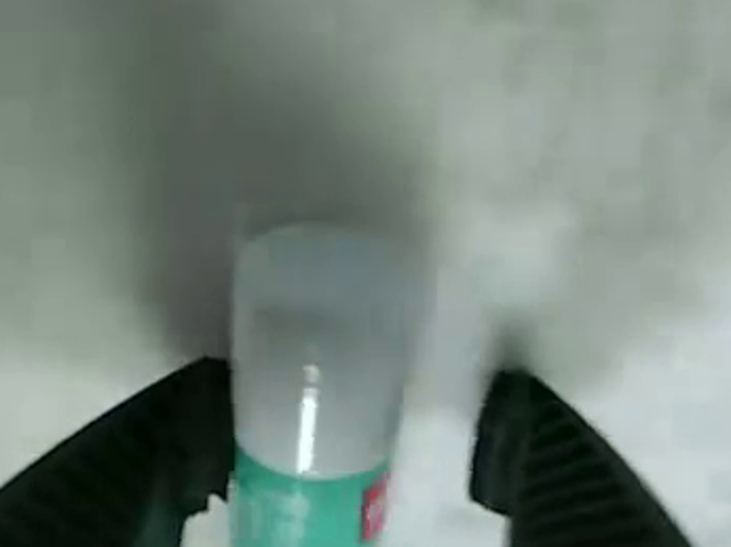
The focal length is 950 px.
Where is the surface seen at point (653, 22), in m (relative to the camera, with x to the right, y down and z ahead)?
(0.034, -0.030, 0.115)

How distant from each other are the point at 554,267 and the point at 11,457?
8.6cm

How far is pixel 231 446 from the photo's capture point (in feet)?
0.430

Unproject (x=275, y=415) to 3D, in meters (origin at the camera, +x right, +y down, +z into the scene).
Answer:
(-0.012, 0.019, 0.125)

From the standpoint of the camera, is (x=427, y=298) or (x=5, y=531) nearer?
(x=5, y=531)

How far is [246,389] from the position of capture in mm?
125

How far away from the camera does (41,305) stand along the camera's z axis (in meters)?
0.131

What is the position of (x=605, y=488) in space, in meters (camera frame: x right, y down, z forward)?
(0.026, 0.024, 0.108)

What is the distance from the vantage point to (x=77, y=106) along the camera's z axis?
0.118 metres

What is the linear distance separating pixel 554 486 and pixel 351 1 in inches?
2.39

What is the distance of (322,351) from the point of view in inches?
4.86

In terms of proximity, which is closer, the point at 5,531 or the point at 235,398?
the point at 5,531

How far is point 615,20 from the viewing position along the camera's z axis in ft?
0.377

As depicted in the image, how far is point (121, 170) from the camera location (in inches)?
4.81

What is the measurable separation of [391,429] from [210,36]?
5.8 cm

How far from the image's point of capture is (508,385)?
13.5cm

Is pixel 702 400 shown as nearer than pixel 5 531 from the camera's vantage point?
No

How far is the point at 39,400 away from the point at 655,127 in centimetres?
9.4

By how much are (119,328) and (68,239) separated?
0.050ft

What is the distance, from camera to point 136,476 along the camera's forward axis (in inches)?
4.26

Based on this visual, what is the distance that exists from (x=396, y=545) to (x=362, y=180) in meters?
0.064
